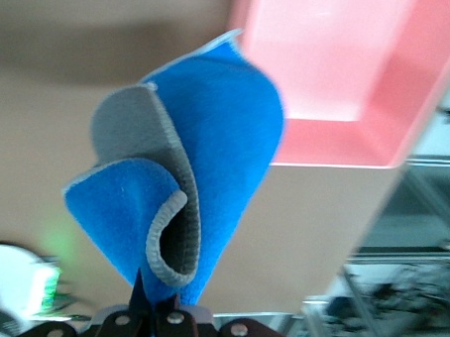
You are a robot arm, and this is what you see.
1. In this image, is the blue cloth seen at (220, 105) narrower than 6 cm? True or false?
false
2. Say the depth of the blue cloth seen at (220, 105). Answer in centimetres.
In camera coordinates, the blue cloth seen at (220, 105) has a depth of 21.7 cm.
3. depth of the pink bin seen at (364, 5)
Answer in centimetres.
Relative to the camera, the pink bin seen at (364, 5) sits at a depth of 47.4 cm.
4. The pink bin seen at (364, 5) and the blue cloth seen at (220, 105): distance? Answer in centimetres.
The distance of the pink bin seen at (364, 5) from the blue cloth seen at (220, 105) is about 36.2 cm.
